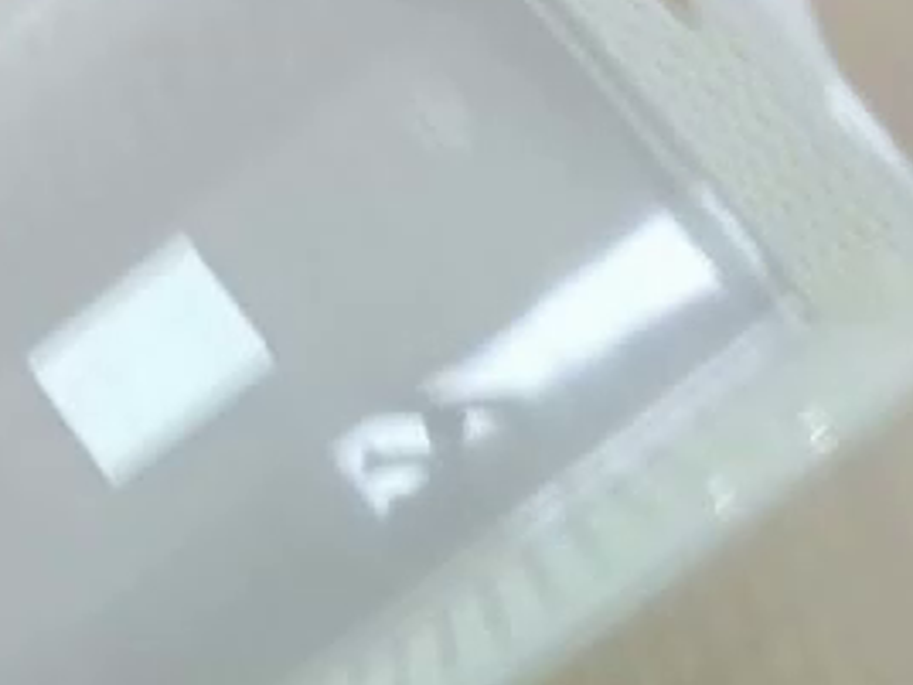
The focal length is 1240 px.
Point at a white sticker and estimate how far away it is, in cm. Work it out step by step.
Pixel: (161, 349)
Edges: (66, 425), (231, 298)
Apparent size = sqrt((231 - 66)^2 + (425 - 298)^2) = 208 px
Physical size: about 5.1 cm
Depth = focal length * physical size / apparent size = 1240 * 5.1 / 208 = 30.4 cm
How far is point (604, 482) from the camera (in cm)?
28.7
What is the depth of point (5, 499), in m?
0.300
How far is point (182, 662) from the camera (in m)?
0.300
